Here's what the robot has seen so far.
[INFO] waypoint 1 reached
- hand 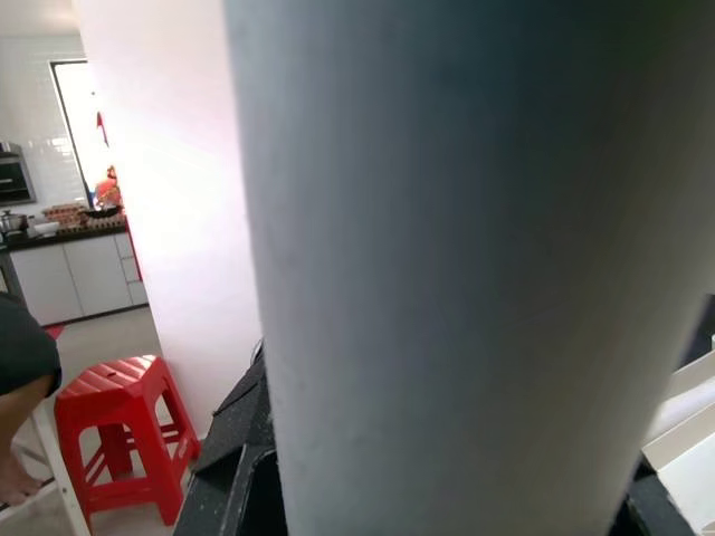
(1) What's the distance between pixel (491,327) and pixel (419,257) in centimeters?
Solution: 1.1 centimeters
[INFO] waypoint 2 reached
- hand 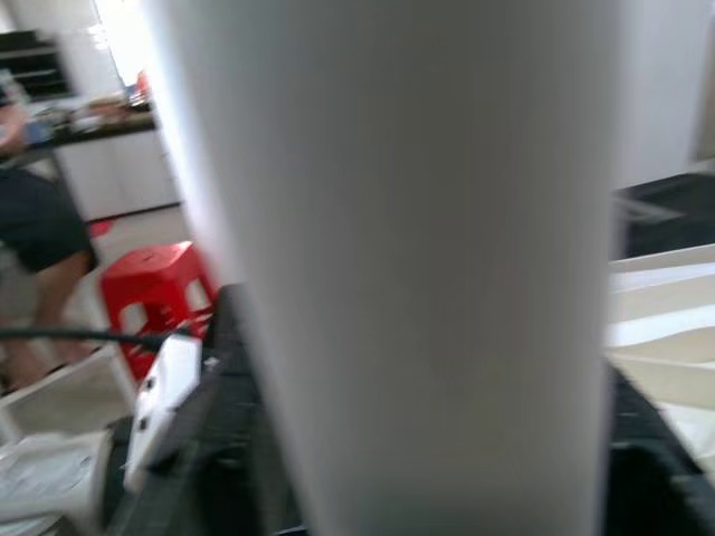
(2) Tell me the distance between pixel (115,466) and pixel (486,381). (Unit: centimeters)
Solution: 22.7 centimeters
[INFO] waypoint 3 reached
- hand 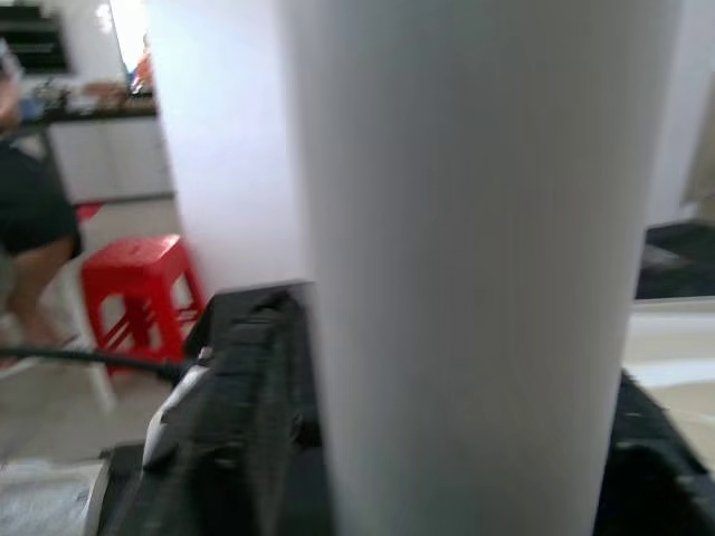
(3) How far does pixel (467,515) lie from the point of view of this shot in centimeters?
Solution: 6.0 centimeters
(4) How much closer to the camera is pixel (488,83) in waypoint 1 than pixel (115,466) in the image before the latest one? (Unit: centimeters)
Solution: 17.8 centimeters
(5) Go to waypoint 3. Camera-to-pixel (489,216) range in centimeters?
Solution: 4.5 centimeters
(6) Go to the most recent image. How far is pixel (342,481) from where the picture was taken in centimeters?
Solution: 6.6 centimeters
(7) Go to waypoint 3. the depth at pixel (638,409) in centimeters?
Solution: 6.5 centimeters
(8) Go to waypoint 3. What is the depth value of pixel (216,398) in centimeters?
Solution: 6.6 centimeters
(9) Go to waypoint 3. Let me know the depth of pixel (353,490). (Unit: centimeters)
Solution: 6.5 centimeters
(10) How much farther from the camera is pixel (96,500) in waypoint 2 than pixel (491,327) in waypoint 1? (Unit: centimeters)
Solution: 15.7 centimeters
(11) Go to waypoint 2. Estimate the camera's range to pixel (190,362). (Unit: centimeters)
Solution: 22.2 centimeters
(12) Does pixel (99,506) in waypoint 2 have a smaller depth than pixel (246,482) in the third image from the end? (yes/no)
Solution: No
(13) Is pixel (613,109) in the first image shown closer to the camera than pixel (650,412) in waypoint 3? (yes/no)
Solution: Yes
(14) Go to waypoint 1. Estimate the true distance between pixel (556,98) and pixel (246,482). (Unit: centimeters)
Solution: 6.3 centimeters
